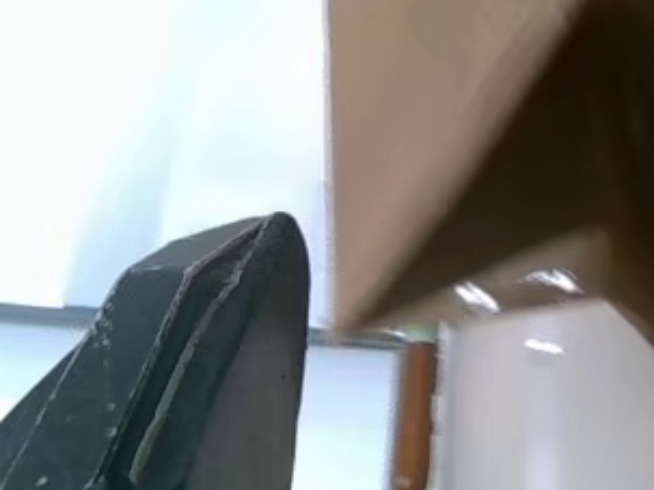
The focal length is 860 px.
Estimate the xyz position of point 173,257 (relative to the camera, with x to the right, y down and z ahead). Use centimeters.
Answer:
(-1.4, 0.1, 8.1)

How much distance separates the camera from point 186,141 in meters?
0.769

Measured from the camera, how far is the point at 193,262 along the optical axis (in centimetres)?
7.8

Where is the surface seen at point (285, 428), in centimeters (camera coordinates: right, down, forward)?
(-0.4, 1.8, 8.8)

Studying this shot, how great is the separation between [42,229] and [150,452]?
829 millimetres

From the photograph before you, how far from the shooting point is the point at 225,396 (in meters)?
0.069

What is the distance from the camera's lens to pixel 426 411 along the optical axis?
2.123 feet

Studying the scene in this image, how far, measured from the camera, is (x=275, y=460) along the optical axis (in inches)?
3.27

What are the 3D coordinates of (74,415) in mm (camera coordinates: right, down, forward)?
(-18, 12, 65)

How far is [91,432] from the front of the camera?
0.063 m

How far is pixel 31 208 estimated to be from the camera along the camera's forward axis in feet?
2.732

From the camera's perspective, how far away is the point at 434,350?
0.660 metres

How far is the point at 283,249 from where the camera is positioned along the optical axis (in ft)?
0.290
